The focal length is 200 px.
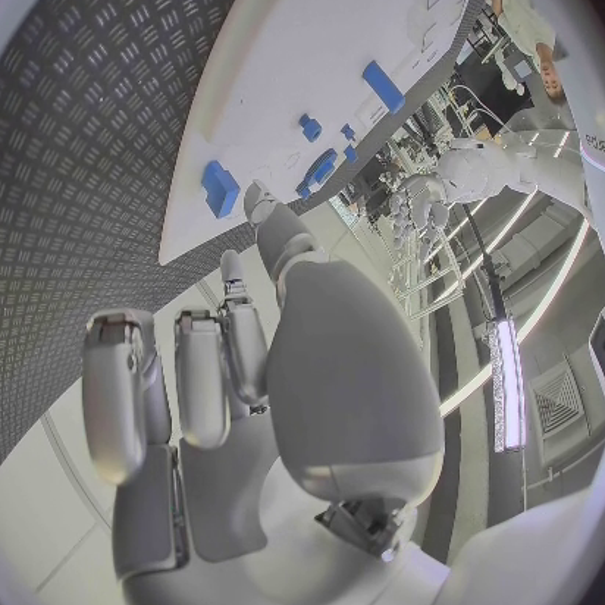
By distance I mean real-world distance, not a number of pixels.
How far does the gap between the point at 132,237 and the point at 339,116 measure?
0.233 meters

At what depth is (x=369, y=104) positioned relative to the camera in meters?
0.204

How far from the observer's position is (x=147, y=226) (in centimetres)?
11.0

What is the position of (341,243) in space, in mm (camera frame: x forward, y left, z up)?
(1530, -310, 372)

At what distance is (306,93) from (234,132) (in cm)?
5.5

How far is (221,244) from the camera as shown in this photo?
0.253 meters

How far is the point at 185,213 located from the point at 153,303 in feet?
0.429

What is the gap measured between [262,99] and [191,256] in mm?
173

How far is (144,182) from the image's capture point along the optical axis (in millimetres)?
82

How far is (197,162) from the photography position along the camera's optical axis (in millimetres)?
100

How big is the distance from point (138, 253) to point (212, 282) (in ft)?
3.053

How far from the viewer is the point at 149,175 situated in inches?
3.22

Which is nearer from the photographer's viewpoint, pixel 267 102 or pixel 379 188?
pixel 267 102

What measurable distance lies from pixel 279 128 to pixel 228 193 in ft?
0.170

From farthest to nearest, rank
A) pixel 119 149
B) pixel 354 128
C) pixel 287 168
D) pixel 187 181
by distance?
pixel 354 128, pixel 287 168, pixel 187 181, pixel 119 149

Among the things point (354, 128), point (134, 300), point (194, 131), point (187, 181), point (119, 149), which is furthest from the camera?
point (354, 128)

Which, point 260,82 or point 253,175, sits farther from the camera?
point 253,175

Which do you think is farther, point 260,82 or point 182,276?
point 182,276

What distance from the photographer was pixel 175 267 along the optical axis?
191 mm

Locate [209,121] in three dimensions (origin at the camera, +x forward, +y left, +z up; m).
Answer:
(0.074, 0.044, 0.071)

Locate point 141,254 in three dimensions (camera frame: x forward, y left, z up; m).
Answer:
(0.125, 0.129, 0.031)

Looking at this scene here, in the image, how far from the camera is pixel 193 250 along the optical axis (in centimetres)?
19.7

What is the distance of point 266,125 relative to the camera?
10.2cm
